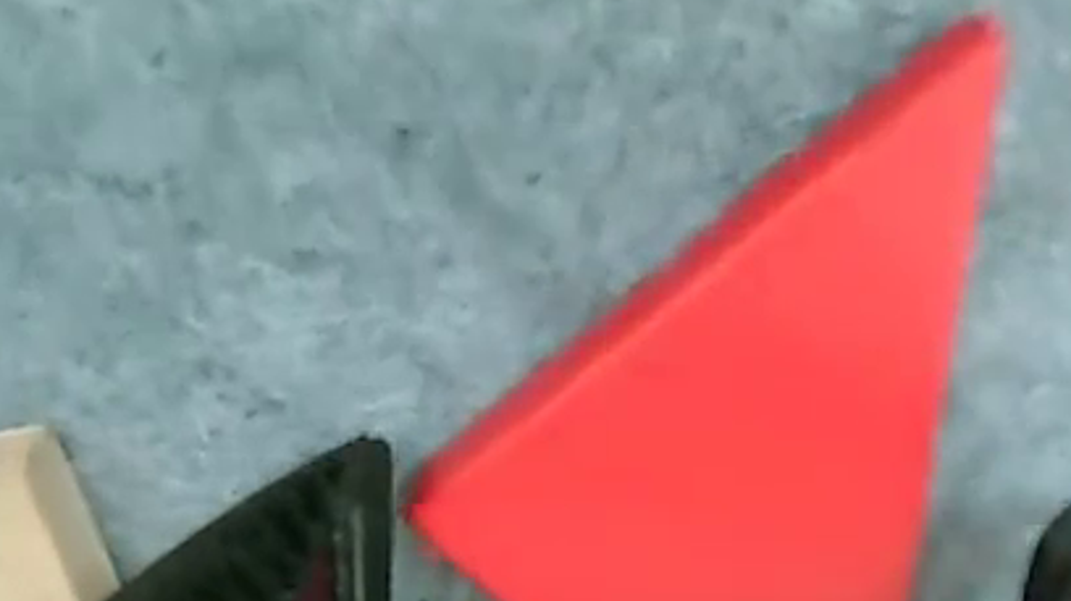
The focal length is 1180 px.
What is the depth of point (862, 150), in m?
0.102
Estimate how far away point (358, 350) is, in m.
0.118
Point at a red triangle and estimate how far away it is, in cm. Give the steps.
Location: (691, 502)
Endpoints: (525, 383), (931, 454)
Span in the image = sqrt((931 - 525)**2 + (454 - 383)**2) = 412 px
Real span ~ 4.0 cm
Depth = focal length * real span / span in the image = 1180 * 4.0 / 412 = 11.5 cm
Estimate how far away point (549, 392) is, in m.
0.113
